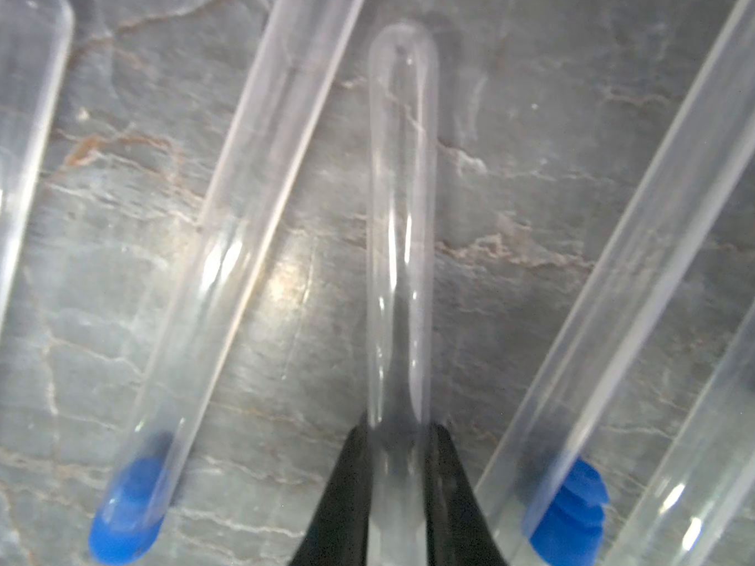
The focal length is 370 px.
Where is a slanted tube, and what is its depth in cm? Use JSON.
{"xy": [402, 61], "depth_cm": 7.6}
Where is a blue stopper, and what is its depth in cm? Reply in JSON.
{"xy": [121, 535], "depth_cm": 8.8}
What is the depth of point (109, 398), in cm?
9.5
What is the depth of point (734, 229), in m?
0.083
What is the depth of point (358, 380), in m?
0.092
